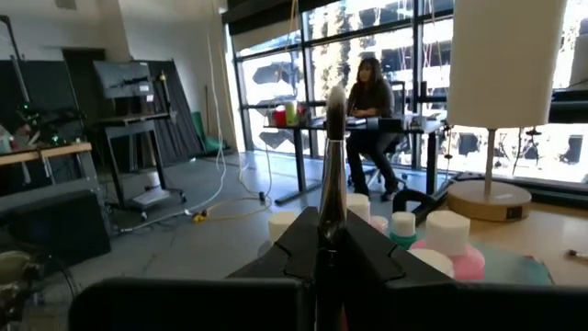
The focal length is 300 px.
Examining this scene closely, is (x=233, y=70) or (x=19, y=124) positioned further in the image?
(x=233, y=70)

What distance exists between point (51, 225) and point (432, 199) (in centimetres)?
249.2

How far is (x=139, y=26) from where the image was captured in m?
4.555

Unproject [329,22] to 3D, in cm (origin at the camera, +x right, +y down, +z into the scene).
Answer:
(41.3, -184.7, 375.1)

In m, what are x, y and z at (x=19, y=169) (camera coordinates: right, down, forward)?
(-2.306, 0.011, 2.450)

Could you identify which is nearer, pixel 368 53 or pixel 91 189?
pixel 91 189

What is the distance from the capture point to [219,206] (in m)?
3.030

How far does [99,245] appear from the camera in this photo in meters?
2.250

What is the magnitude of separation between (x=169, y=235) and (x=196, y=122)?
10.574ft

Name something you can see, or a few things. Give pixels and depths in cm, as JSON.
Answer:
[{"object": "paintbrush", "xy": [332, 175], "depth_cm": 8.2}]

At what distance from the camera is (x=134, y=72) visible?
9.165 ft

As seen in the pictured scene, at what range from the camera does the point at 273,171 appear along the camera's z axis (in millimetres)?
4133

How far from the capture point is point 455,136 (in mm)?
2912

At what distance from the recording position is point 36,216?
2.008 meters

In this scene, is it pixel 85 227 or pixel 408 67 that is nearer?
pixel 85 227

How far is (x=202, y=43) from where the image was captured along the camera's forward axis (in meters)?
4.898

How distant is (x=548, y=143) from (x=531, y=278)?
9.229 feet

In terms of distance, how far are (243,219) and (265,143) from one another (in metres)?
2.440
